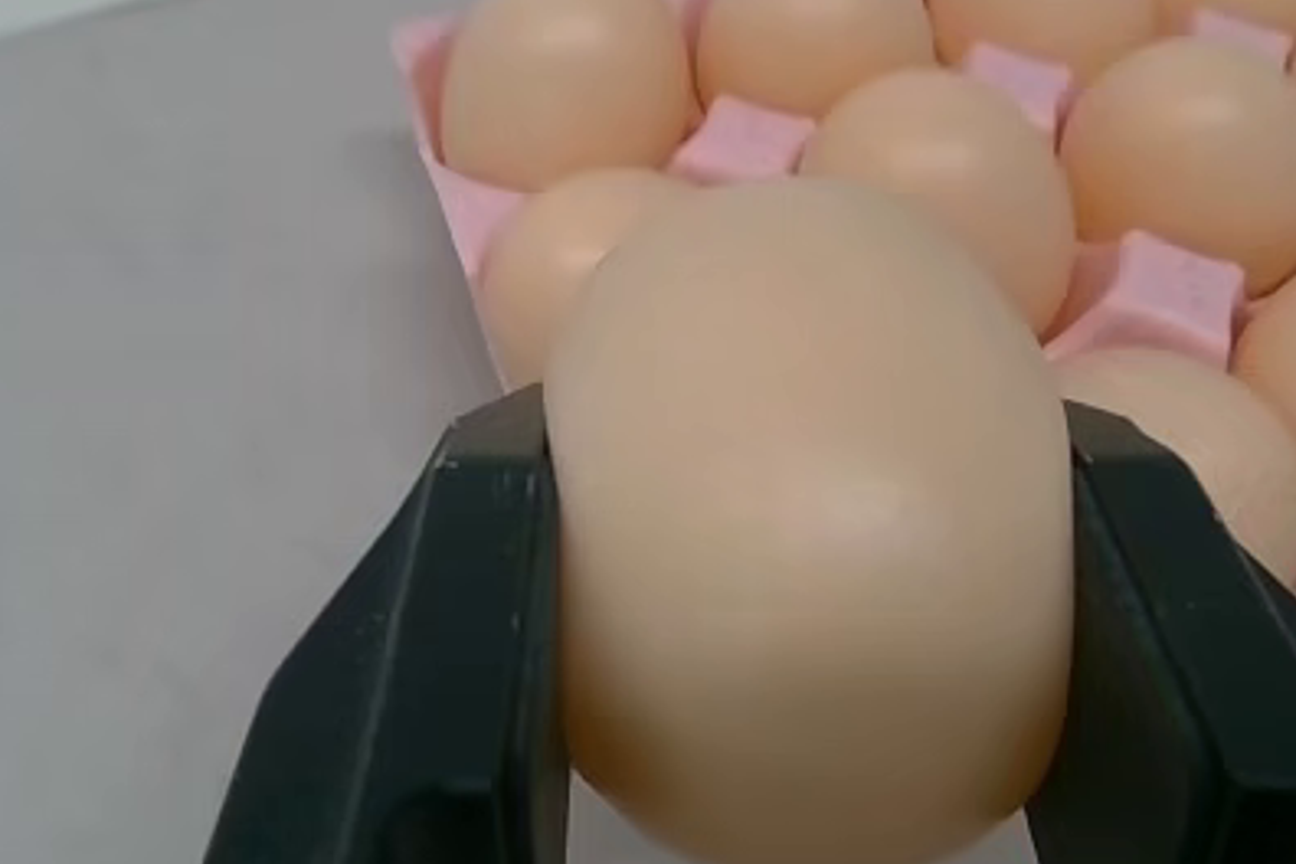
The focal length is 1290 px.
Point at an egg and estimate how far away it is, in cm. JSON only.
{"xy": [806, 535], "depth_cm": 7.3}
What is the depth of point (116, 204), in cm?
21.2
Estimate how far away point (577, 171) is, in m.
0.186
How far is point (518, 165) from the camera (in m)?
0.187
